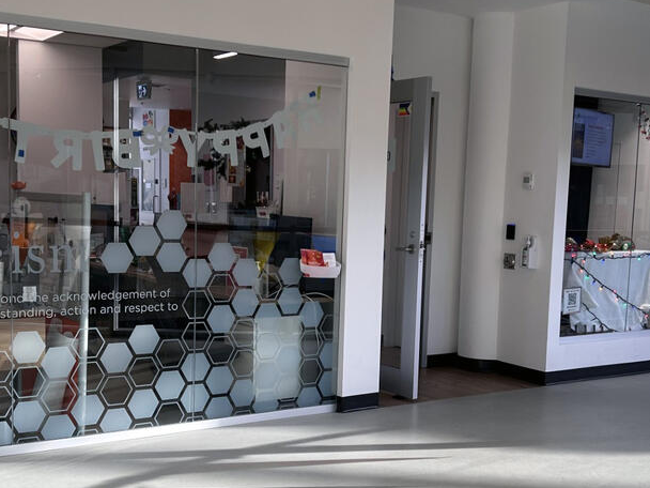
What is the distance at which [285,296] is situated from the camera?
19.4ft

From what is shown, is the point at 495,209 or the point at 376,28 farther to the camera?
the point at 495,209

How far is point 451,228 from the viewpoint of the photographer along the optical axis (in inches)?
307

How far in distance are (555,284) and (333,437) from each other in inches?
103

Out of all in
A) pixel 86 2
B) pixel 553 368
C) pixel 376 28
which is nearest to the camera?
pixel 86 2

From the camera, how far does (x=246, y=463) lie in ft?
16.1

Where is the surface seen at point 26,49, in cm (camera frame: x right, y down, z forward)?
(-154, -100, 482)

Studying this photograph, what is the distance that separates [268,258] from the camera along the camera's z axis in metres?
5.81

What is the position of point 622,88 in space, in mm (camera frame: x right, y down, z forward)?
(2415, -1255, 7595)

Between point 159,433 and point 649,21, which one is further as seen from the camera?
point 649,21

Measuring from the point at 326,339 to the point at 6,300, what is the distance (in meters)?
2.15

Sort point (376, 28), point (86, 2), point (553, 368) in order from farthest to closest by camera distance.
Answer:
point (553, 368) → point (376, 28) → point (86, 2)

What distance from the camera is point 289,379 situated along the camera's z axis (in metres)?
5.97

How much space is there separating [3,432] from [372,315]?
8.25 feet

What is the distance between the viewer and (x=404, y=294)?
22.3 ft

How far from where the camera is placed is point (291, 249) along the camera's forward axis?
5916 mm

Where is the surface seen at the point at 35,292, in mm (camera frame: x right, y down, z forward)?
(-1548, 262, 4922)

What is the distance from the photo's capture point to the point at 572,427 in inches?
233

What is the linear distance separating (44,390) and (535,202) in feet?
13.6

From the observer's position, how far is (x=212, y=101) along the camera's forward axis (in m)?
5.47

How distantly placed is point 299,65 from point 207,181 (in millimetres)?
975

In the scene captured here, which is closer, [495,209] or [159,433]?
[159,433]

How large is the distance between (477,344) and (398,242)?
1.16m
